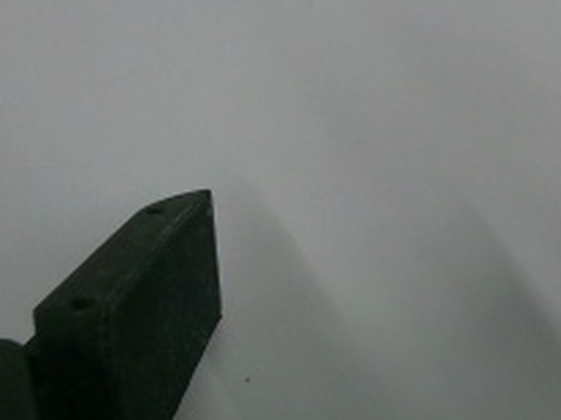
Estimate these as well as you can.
### Find the depth of the point at (261,98). Report lengths in centimetres. Just the number.
12.5

### More than 6 cm between the camera and the point at (548,150)? True or false?
True.

### Compute the depth of the point at (25,1) in camera coordinates. Report lengths in centimetres. Just the number.
12.8

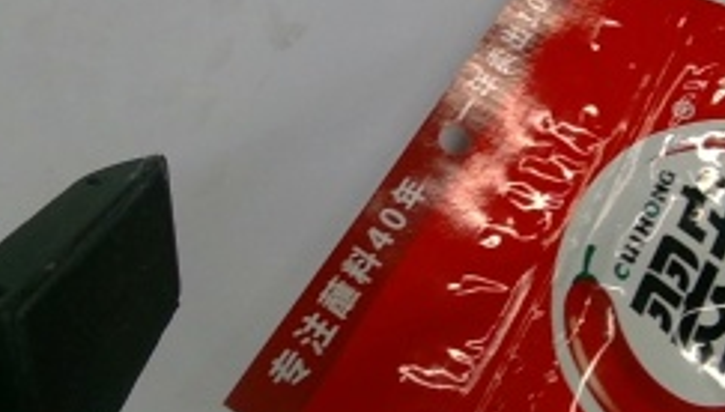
### Find the depth of the point at (371,58). Report lengths in centimetres. Just the number.
19.2

### More than 20 cm between the camera and the point at (681,306)? True or false?
False.

### Compute the depth of the point at (198,10) in camera coordinates. Report lengths in centimetres. Just the number.
21.5

